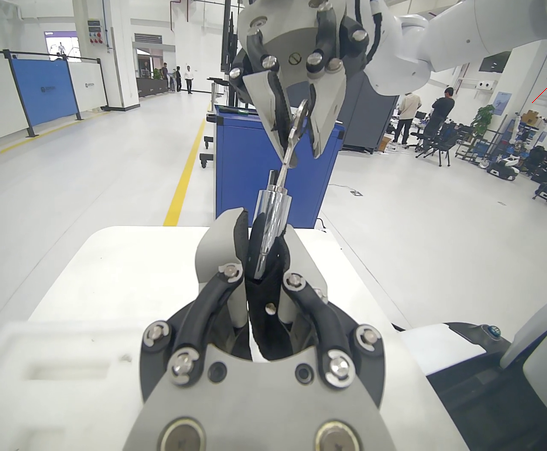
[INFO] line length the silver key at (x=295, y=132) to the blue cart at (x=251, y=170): 94.7 centimetres
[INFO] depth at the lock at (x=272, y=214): 11.3 centimetres
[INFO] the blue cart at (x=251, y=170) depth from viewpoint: 102.7 centimetres
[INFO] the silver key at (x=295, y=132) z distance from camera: 11.3 centimetres
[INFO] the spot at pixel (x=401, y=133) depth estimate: 553.4 centimetres
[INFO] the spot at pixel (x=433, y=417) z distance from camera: 24.2 centimetres
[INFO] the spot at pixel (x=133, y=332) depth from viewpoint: 26.5 centimetres
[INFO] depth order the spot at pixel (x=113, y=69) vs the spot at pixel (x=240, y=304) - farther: the spot at pixel (x=113, y=69)
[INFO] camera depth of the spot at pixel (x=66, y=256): 114.5 centimetres
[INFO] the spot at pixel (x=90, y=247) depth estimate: 42.4 centimetres
